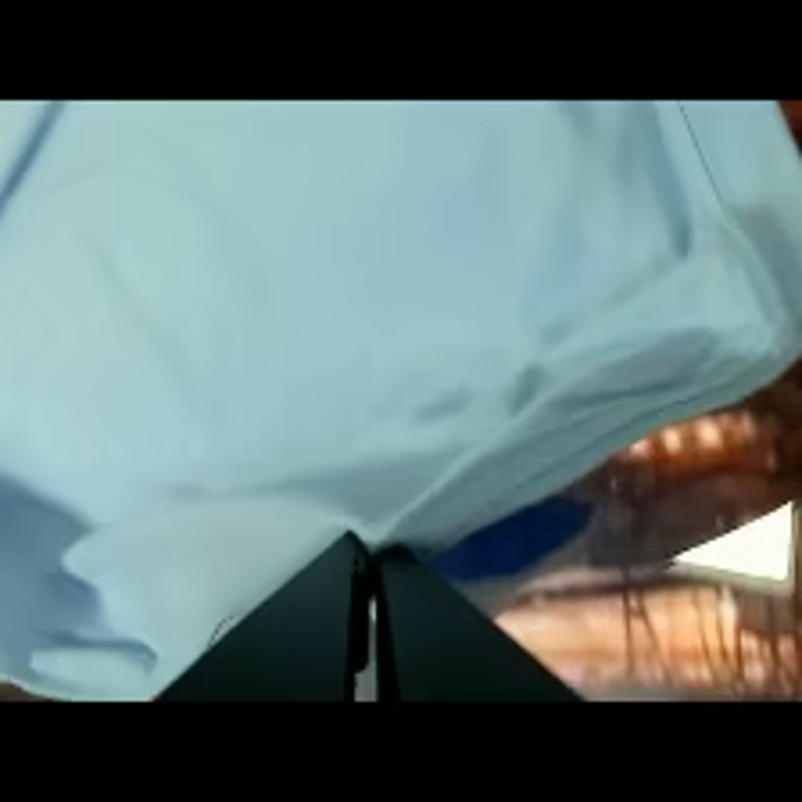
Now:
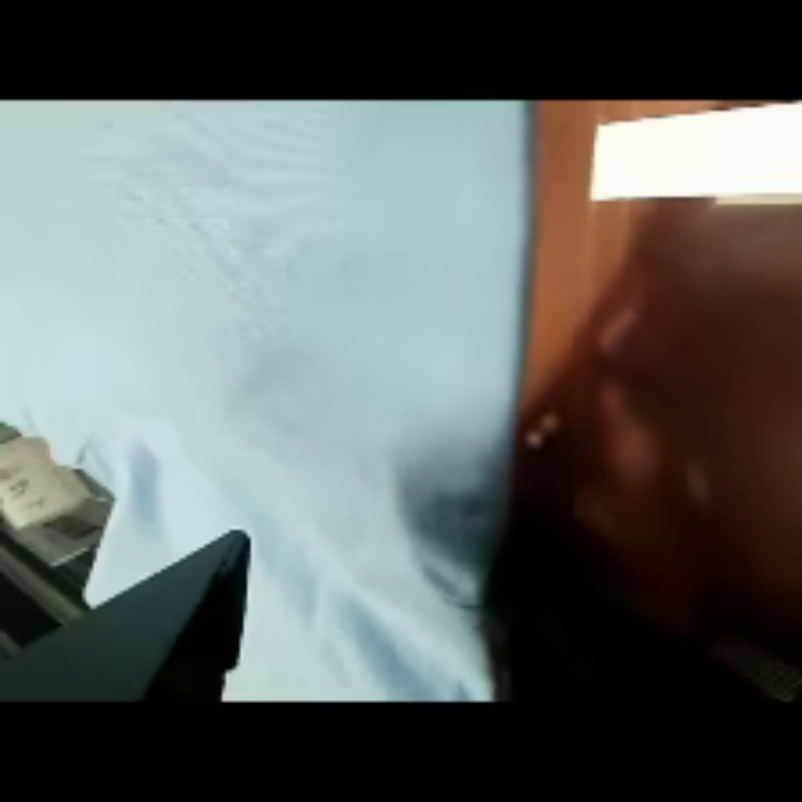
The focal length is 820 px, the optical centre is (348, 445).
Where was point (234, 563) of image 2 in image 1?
on the gripper
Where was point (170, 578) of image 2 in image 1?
on the gripper
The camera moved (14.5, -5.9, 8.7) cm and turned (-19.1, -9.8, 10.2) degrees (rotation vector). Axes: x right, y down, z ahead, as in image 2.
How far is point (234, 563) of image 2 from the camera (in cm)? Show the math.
In image 1: it moves with the camera, so can't triangulate
Estimated depth: about 17.9 cm
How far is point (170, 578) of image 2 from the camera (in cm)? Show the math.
In image 1: it moves with the camera, so can't triangulate
Estimated depth: about 16.2 cm
